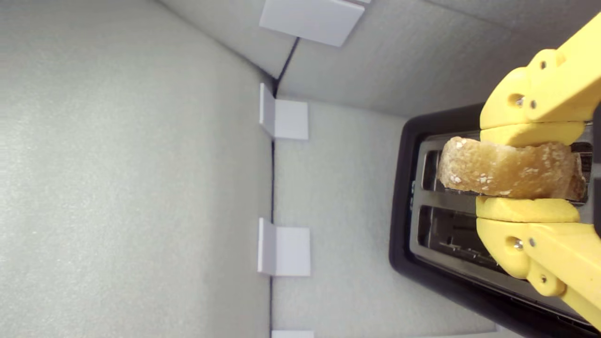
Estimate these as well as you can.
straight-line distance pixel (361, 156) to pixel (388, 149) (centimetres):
6.1
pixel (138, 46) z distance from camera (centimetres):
40.0
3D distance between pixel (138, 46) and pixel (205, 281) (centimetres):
27.5
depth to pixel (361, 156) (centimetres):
63.9
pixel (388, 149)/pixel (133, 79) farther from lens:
pixel (388, 149)
